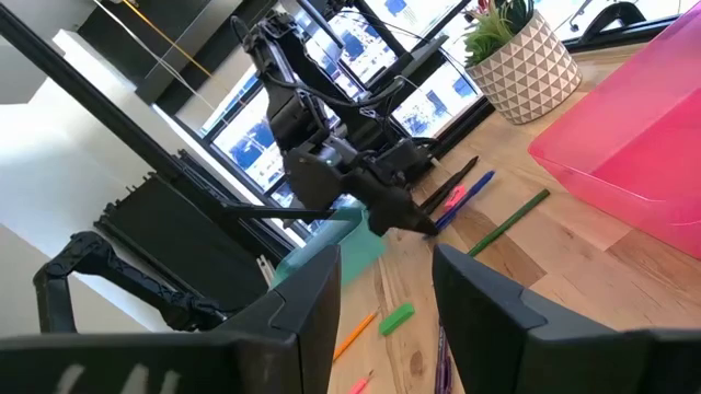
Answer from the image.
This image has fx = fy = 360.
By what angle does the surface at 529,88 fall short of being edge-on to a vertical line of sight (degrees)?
5 deg
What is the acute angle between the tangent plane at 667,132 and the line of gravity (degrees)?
89 deg
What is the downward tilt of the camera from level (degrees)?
13 deg
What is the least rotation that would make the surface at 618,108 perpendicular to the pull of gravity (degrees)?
90 deg
